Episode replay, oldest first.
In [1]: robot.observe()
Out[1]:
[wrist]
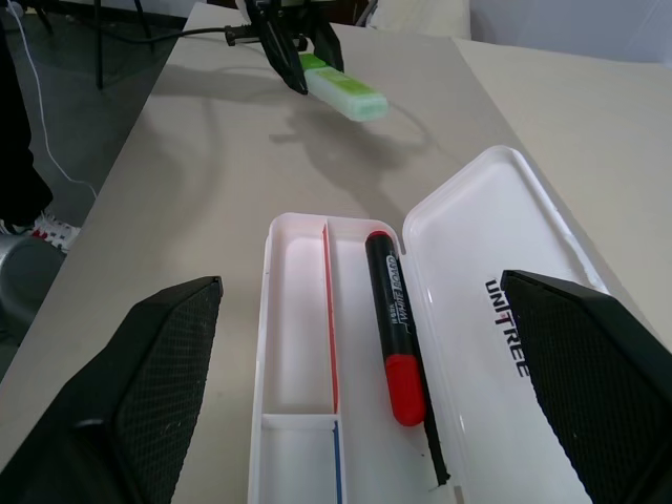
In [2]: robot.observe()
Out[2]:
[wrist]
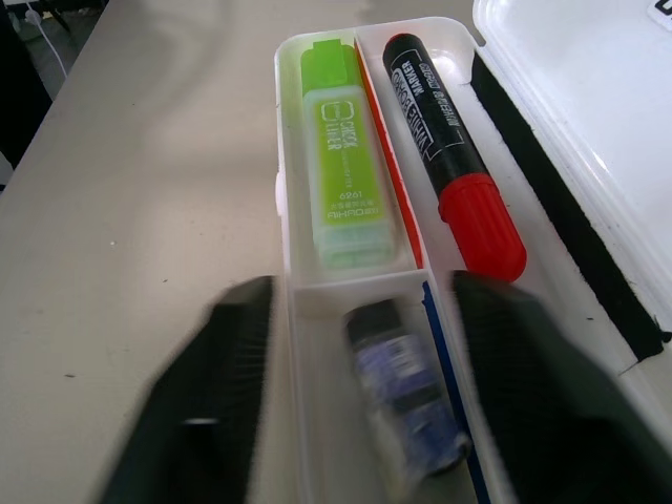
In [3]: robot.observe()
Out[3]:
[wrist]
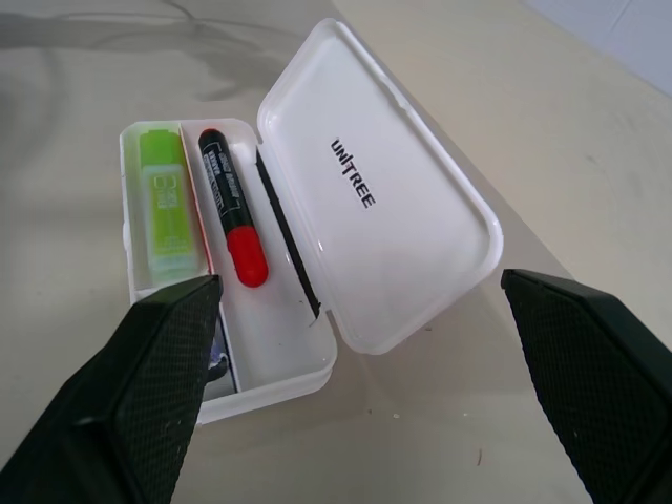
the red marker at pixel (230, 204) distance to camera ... 238 millimeters
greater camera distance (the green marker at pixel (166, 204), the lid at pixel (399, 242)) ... the green marker
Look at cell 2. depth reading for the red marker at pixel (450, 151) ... 134 millimeters
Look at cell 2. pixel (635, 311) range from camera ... 106 millimeters
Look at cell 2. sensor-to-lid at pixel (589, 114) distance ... 127 millimeters
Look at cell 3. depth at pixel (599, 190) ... 349 millimeters
